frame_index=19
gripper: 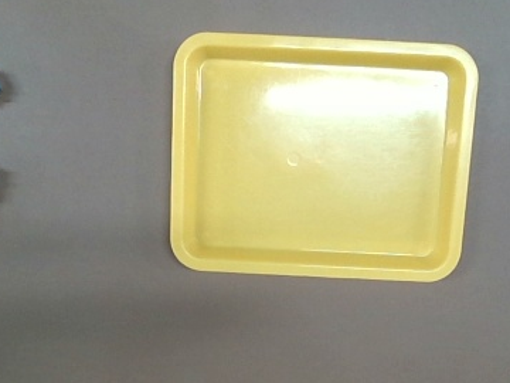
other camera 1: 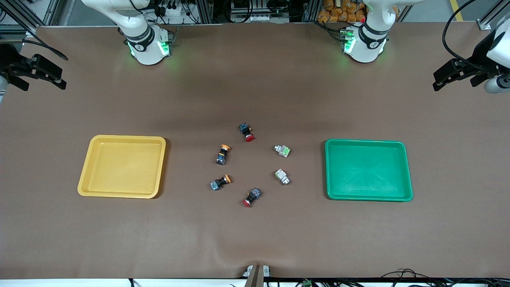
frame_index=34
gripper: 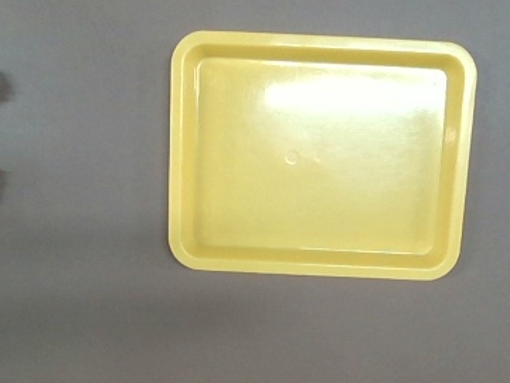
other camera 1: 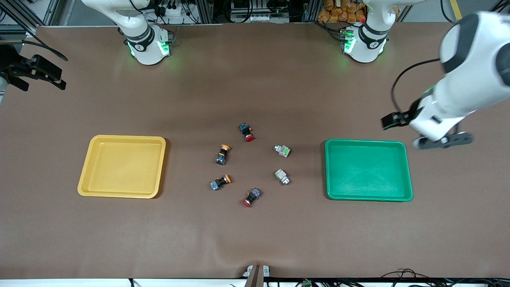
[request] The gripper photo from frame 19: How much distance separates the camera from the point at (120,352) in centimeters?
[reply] 67.6 centimeters
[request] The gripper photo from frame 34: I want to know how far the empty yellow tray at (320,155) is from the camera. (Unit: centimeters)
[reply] 64.0 centimeters
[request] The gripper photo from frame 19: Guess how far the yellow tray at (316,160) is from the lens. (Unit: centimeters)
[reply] 64.2 centimeters
